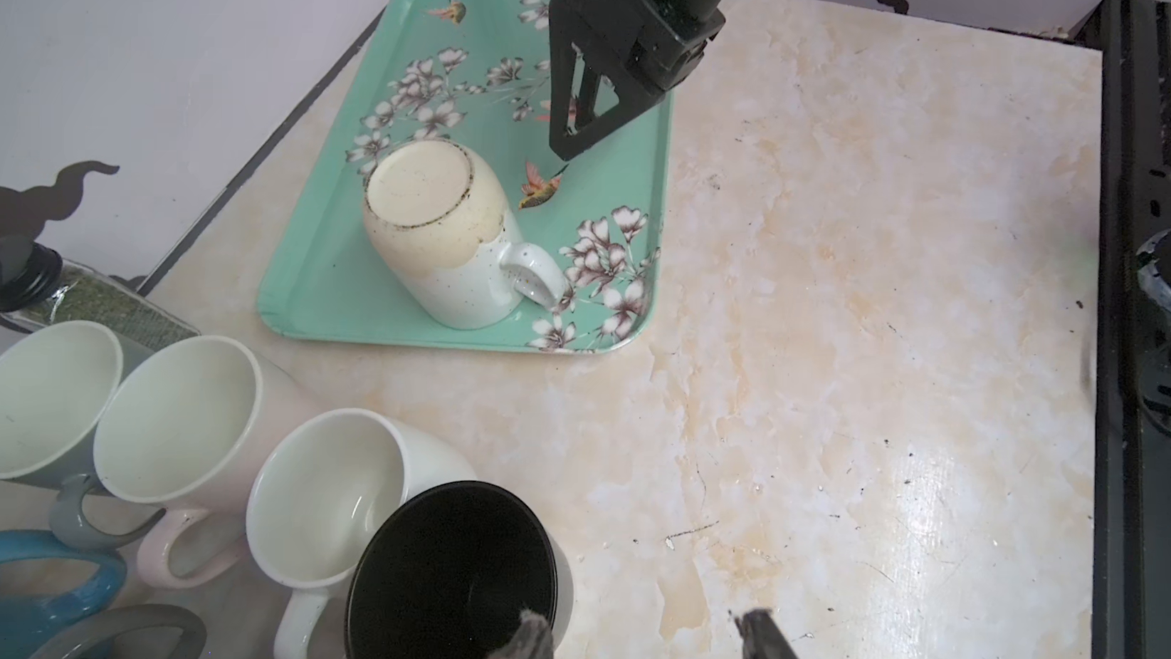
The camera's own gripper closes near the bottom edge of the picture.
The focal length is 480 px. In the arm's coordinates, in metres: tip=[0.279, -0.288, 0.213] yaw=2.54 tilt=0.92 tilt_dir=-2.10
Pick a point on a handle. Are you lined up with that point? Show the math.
Handle: at (98, 628)
Where the gripper would land if lowered vertically: (666, 633)
Error right in the image: about -0.247 m
Error up in the image: about 0.004 m
Image right, in the arm's axes = (cos(yaw), sin(yaw)) = (cos(2.54), sin(2.54)) = (-0.824, 0.566)
Image up, in the arm's axes = (-sin(yaw), cos(yaw)) = (-0.566, -0.824)
Move = error right * image right + error up * image up = -0.247 * (-0.824, 0.566) + 0.004 * (-0.566, -0.824) = (0.201, -0.143) m
Goal = tip + move = (0.279, -0.288) + (0.201, -0.143) = (0.480, -0.431) m
Length of the move = sqrt(0.201^2 + (-0.143)^2) = 0.247 m
Lined up (within 0.02 m)? 0.247 >= 0.02, so no
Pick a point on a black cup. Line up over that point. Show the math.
Black cup: at (463, 563)
Where the gripper would land if lowered vertically: (666, 633)
Error right in the image: about -0.114 m
Error up in the image: about 0.035 m
Image right, in the arm's axes = (cos(yaw), sin(yaw)) = (cos(2.54), sin(2.54)) = (-0.824, 0.566)
Image up, in the arm's axes = (-sin(yaw), cos(yaw)) = (-0.566, -0.824)
Move = error right * image right + error up * image up = -0.114 * (-0.824, 0.566) + 0.035 * (-0.566, -0.824) = (0.074, -0.093) m
Goal = tip + move = (0.279, -0.288) + (0.074, -0.093) = (0.353, -0.381) m
Length of the move = sqrt(0.074^2 + (-0.093)^2) = 0.119 m
Lined up already (within 0.02 m)? 0.119 >= 0.02, so no
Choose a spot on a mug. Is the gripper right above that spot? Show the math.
Mug: at (440, 219)
Where the gripper would land if lowered vertically: (666, 633)
Error right in the image: about -0.124 m
Error up in the image: about 0.205 m
Image right, in the arm's axes = (cos(yaw), sin(yaw)) = (cos(2.54), sin(2.54)) = (-0.824, 0.566)
Image up, in the arm's axes = (-sin(yaw), cos(yaw)) = (-0.566, -0.824)
Move = error right * image right + error up * image up = -0.124 * (-0.824, 0.566) + 0.205 * (-0.566, -0.824) = (-0.014, -0.239) m
Goal = tip + move = (0.279, -0.288) + (-0.014, -0.239) = (0.265, -0.527) m
Length of the move = sqrt((-0.014)^2 + (-0.239)^2) = 0.239 m
Lined up (within 0.02 m)? 0.239 >= 0.02, so no
